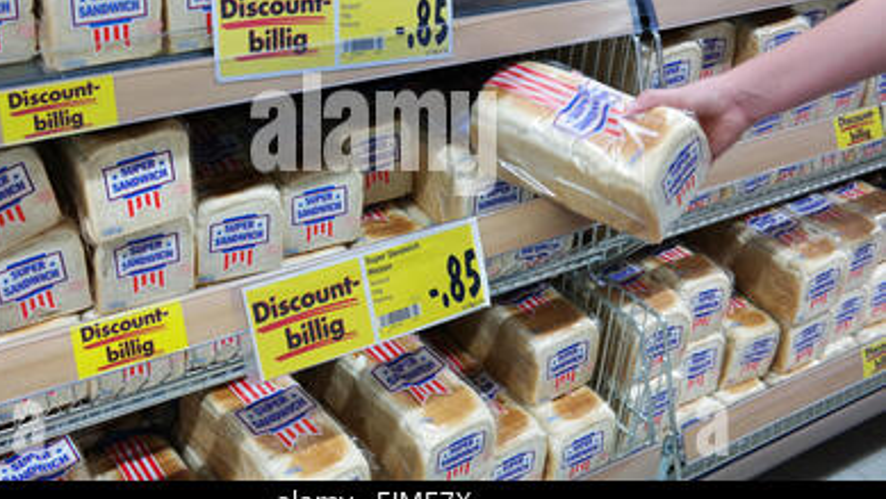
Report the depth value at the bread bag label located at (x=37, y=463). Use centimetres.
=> Approximately 129.7 cm.
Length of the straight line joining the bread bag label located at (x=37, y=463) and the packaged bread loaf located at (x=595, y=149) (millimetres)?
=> Approximately 574 mm.
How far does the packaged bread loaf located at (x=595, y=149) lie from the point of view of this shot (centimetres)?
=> Somewhere near 129.4 cm.
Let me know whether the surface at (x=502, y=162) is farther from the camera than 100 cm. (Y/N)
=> Y
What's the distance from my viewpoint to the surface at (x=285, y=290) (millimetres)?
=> That's 1319 mm.
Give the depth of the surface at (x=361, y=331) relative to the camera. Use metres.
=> About 1.353 m.
